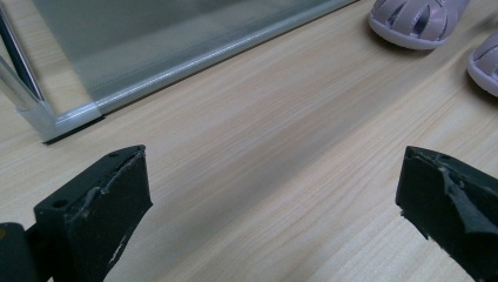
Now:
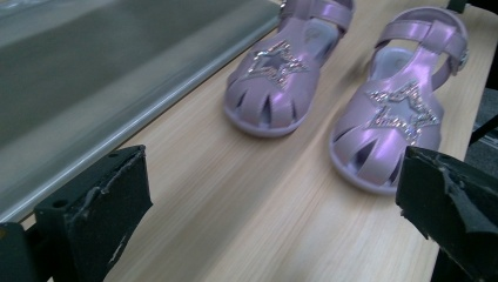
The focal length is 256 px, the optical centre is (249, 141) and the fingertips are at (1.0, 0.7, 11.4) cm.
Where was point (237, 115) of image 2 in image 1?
[388, 26]
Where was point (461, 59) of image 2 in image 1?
out of view
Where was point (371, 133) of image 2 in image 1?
out of view
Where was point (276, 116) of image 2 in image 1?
[429, 27]
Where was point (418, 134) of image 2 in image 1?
out of view
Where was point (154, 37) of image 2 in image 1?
out of view
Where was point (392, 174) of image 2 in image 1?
out of view
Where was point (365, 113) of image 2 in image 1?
out of view
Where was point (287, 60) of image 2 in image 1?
out of view
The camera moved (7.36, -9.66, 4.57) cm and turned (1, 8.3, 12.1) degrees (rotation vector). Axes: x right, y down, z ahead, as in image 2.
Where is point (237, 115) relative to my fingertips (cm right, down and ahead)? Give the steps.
In image 1: (388, 26)
Lens distortion: small
Without the rotation = (388, 26) rotated by (-1, -8.3, -12.1) degrees = (318, 17)
Parallax in y = 17 − 115 = -98 px
Pixels from centre = 17 − 141 = -124 px
Depth = (focal length × move down − pixels from centre × move ahead) ÷ parallax = (256 × (-9.66) − (-124) × 4.57) ÷ (-98) = (-2472.96 − (-566.68)) ÷ (-98) = -1906.28 ÷ (-98) = 19.5 cm
Right of the camera = (x − centre x) × depth ÷ focal length = (237 − 249) × 19.5 ÷ 256 = -0.9 cm
Down from the camera = (y − centre y) × depth ÷ focal length = (115 − 141) × 19.5 ÷ 256 = -2.0 cm
Offset = (right, down, depth) − fingertips = (-0.9, -2.0, 19.5) − (1.0, 0.7, 11.4) = (-1.9, -2.7, 8.1) cm
Between the fingers? no
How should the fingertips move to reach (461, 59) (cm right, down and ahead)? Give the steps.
In image 1: out of view, so can't triangulate
Estimated depth ≈ 17.6 cm
Right of the camera = (x − centre x) × depth ÷ focal length = (461 − 249) × 17.6 ÷ 256 = 14.6 cm
Down from the camera = (y − centre y) × depth ÷ focal length = (59 − 141) × 17.6 ÷ 256 = -5.6 cm
Offset = (right, down, depth) − fingertips = (14.6, -5.6, 17.6) − (1.0, 0.7, 11.4) = (13.6, -6.3, 6.2) cm
Between the fingers? no
